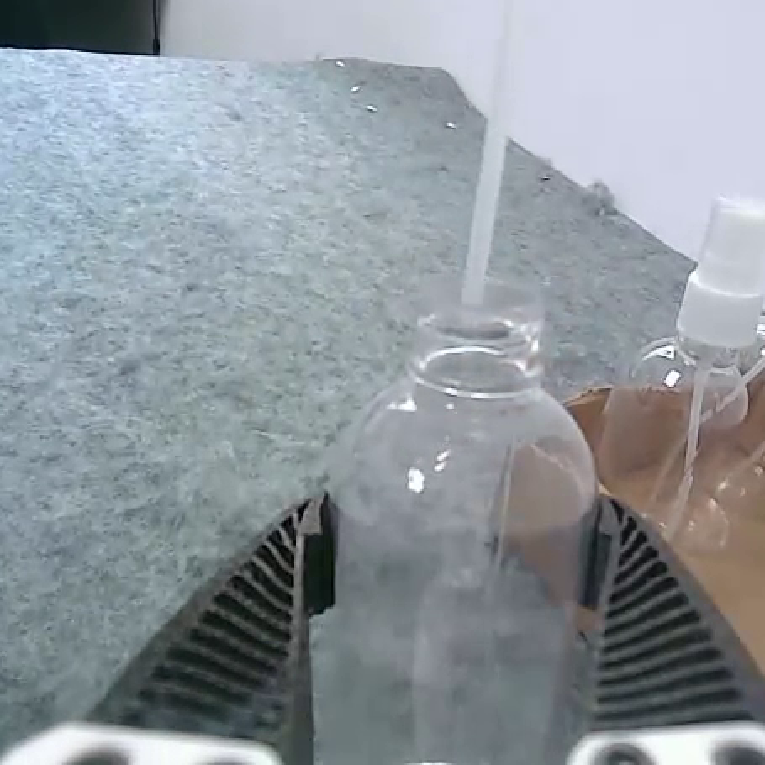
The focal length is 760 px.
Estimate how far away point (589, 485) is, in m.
0.129
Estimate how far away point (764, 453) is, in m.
0.342
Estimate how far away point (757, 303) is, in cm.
22.0
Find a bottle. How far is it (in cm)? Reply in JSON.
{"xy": [464, 486], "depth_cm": 12.0}
